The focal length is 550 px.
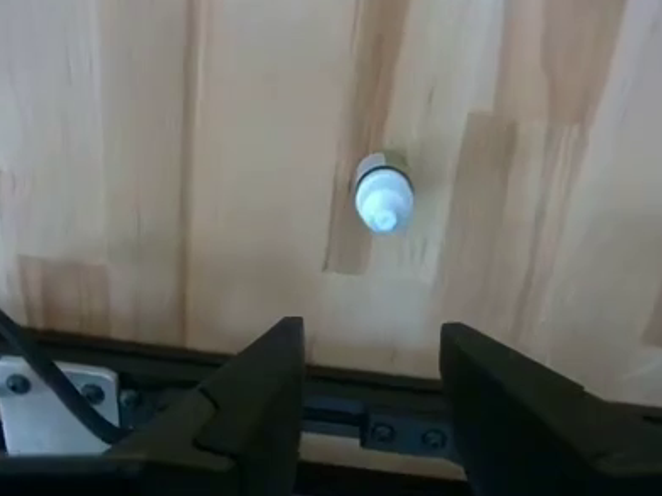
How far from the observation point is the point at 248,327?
0.230 metres

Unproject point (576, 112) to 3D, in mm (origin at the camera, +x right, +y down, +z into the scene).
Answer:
(85, -47, 190)

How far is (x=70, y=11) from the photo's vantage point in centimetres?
18.5

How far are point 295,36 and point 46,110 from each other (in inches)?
3.78

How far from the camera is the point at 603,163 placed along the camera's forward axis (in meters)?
0.196

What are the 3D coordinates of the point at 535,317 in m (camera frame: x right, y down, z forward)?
(0.082, 0.028, 0.222)

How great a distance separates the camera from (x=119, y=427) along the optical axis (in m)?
0.219

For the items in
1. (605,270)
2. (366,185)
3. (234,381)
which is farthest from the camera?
(605,270)

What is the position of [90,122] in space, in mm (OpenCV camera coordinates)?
(-89, -46, 199)

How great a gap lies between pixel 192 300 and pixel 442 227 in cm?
10.5

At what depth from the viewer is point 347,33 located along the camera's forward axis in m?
0.183

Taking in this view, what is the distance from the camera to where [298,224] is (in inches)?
8.31

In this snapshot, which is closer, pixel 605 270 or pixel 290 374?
pixel 290 374

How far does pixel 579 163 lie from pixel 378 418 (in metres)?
0.121

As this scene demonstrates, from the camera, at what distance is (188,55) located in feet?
0.618

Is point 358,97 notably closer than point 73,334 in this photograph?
Yes

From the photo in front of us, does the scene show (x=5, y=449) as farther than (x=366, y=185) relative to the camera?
Yes

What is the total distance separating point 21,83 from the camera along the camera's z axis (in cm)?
19.6

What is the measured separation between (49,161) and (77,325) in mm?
72

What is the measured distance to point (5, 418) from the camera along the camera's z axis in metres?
0.221

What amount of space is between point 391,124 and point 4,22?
0.140 metres

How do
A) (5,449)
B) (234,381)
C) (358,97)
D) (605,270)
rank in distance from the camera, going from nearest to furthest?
1. (234,381)
2. (358,97)
3. (605,270)
4. (5,449)

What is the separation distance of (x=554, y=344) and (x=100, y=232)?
18.9 cm
